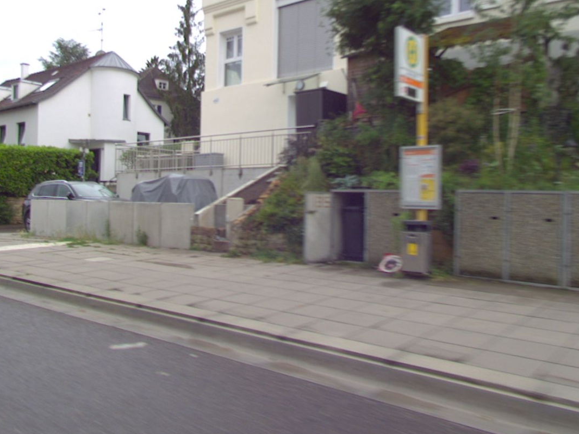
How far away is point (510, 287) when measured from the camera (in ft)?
25.0

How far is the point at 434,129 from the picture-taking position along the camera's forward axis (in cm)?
994

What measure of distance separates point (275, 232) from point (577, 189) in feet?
15.9

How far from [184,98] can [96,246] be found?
3494cm

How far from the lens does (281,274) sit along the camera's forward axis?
840cm

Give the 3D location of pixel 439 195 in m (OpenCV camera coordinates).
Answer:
(2.08, -0.29, 7.79)

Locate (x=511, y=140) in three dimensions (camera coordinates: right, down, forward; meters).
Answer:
(3.79, -1.30, 9.69)

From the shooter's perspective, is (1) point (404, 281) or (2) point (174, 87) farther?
(2) point (174, 87)

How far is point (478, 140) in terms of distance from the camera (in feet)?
34.0

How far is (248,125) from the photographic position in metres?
17.0

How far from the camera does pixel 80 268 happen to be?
919 cm

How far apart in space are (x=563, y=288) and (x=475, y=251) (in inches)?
44.9

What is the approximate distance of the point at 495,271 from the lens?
25.6ft

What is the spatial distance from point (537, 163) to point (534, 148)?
28 cm

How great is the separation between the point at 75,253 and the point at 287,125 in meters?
7.36

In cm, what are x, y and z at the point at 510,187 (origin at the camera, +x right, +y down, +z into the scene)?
(328, -44, 846)

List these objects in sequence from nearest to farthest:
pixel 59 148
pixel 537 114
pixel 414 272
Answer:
pixel 414 272
pixel 537 114
pixel 59 148

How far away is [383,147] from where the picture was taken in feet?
34.9

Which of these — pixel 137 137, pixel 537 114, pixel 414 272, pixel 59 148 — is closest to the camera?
pixel 414 272

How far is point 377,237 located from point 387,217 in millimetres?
351

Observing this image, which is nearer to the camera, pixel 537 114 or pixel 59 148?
pixel 537 114

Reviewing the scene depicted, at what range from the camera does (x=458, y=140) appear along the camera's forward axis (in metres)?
10.0
